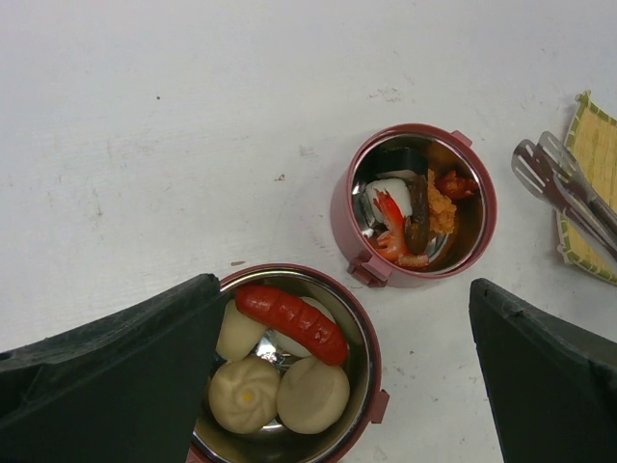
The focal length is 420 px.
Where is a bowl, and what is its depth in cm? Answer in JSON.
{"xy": [274, 444], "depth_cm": 31.2}
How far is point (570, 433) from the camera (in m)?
0.077
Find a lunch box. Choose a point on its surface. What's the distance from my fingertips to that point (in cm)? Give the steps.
Where the fingertips would meet: at (343, 284), depth ~ 14.9 cm
Lunch box: at (446, 147), depth ~ 40.0 cm
Forward = object depth - fingertip depth = 40.0 - 14.9 = 25.1 cm
Right of the fingertips ~ 9.0 cm
Down from the fingertips ~ -10.3 cm
Total distance = sqrt(forward**2 + right**2 + down**2) = sqrt(25.1**2 + 9.0**2 + (-10.3)**2) = 28.6 cm
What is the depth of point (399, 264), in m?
0.399
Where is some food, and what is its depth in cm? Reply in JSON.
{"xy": [313, 390], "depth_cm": 31.4}
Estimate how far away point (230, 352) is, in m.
0.317
